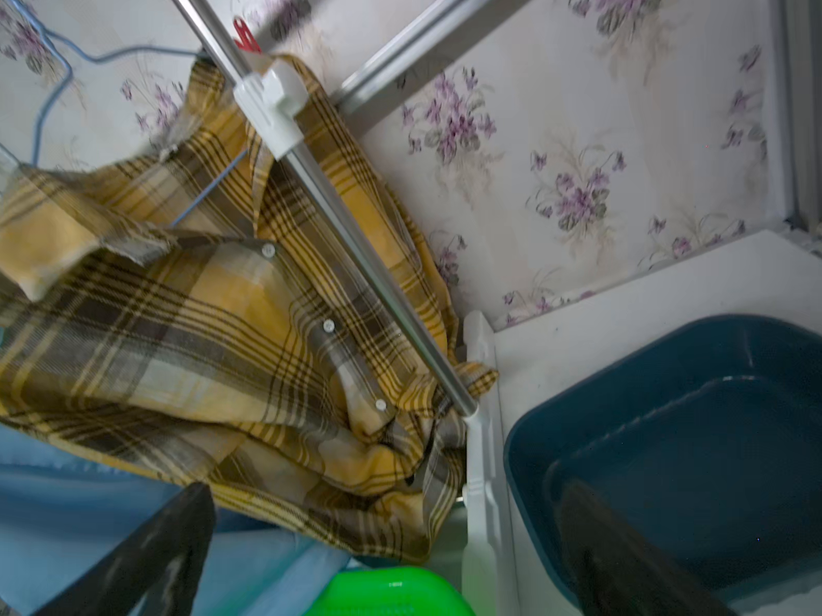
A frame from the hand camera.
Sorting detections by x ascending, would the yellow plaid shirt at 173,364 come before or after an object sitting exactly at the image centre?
Before.
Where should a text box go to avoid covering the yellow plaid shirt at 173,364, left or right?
Right.
